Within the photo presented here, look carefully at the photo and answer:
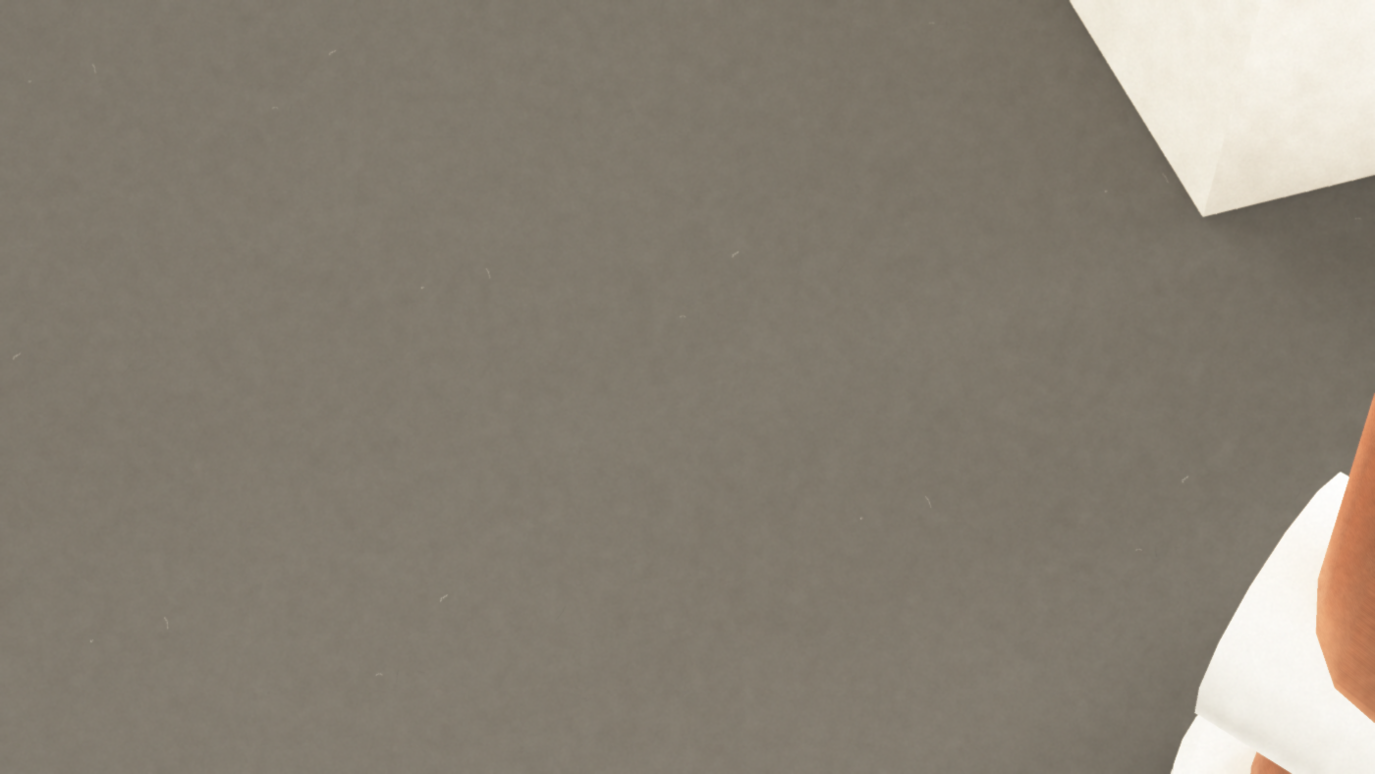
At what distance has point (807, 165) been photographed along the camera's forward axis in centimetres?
89.9

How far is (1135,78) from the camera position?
91.5 cm

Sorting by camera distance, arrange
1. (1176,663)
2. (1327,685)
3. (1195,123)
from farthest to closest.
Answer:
(1195,123) > (1176,663) > (1327,685)

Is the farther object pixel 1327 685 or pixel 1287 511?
pixel 1287 511

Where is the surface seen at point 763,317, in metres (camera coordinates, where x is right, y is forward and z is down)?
(0.023, 0.859, -0.021)

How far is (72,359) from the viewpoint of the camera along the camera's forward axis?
0.838m

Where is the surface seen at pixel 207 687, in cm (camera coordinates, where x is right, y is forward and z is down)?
(-13.1, 76.8, 8.2)

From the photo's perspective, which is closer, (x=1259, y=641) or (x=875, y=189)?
(x=1259, y=641)

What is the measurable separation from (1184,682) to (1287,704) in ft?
0.423

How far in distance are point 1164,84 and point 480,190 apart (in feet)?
0.721

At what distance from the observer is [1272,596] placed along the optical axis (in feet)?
2.136

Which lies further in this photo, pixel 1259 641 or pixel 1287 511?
pixel 1287 511

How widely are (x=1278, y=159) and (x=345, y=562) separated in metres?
0.319

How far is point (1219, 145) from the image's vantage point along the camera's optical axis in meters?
0.868

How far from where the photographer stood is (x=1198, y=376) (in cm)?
85.1

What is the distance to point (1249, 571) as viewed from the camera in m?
0.807

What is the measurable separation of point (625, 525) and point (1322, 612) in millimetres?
235

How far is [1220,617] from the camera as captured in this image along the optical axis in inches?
31.35

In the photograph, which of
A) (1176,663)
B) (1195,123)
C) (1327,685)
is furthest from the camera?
(1195,123)

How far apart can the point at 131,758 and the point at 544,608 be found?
0.121m

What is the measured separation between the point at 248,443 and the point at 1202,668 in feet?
0.922

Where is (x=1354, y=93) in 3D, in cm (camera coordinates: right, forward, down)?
(20.6, 86.9, -9.1)

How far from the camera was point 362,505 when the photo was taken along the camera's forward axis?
809mm
